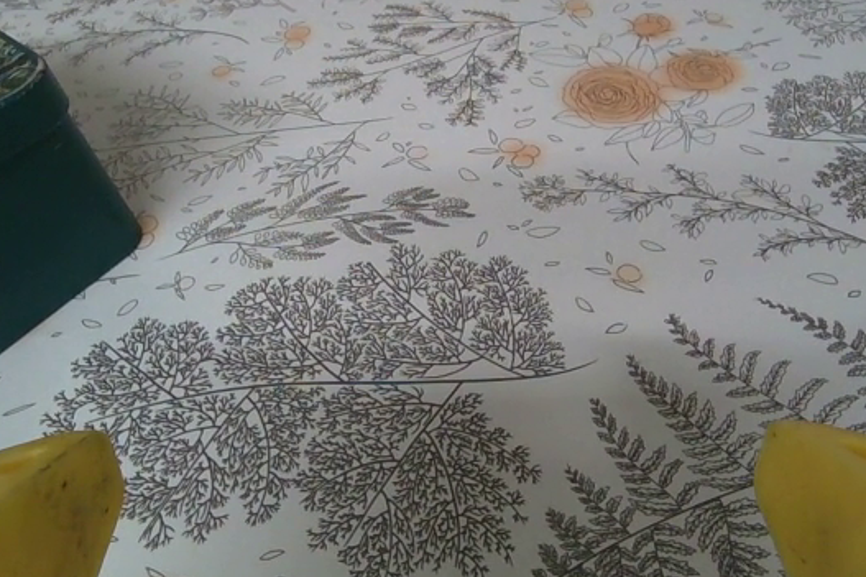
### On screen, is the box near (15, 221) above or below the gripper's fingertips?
above

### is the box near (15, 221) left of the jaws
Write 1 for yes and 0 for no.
1

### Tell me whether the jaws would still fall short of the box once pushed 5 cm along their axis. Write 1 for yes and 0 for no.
1

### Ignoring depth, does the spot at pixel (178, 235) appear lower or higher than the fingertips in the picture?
higher

